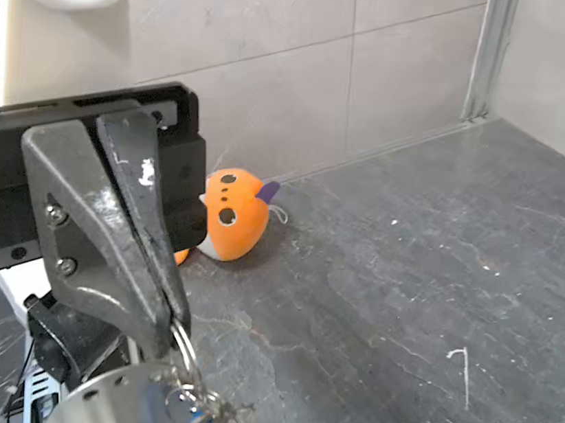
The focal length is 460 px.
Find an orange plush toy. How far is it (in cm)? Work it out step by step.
Pixel: (238, 197)
Endpoints: (218, 259), (246, 172)
Apparent size = √((246 - 218)² + (259 - 172)²) = 91 px
Real size ≈ 11.4 cm
Distance from the camera = focal length × real size / apparent size = 460 × 11.4 / 91 = 57.6 cm
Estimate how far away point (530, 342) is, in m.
0.506
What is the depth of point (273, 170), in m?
0.859
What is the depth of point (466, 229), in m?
0.649
